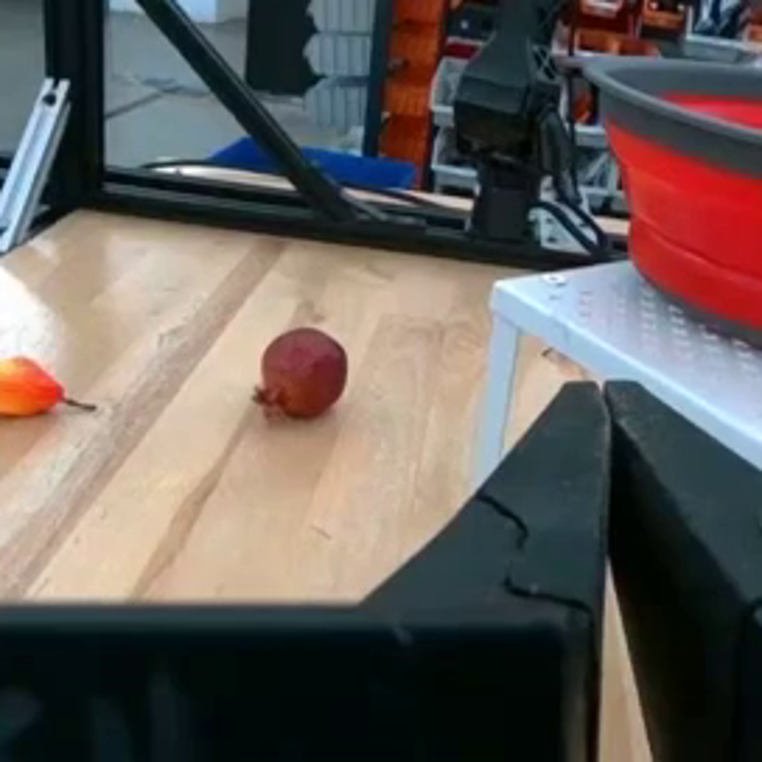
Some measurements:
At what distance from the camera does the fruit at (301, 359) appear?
About 48.7 centimetres.
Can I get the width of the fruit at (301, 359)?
About 4.5 centimetres.
